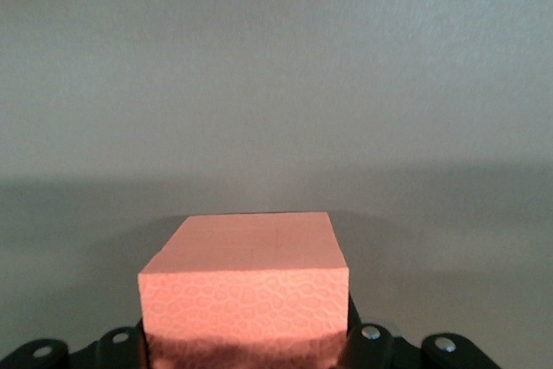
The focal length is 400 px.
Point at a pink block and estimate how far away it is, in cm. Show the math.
Position in the image: (245, 292)
Opposite edges: (141, 302), (347, 302)
Size in pixels = 347 - 141 = 206 px
Actual size ≈ 5.9 cm
Depth = focal length × actual size / size in pixels = 400 × 5.9 / 206 = 11.5 cm
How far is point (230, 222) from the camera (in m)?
0.173
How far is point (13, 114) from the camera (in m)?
0.190
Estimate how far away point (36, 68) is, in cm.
18.7
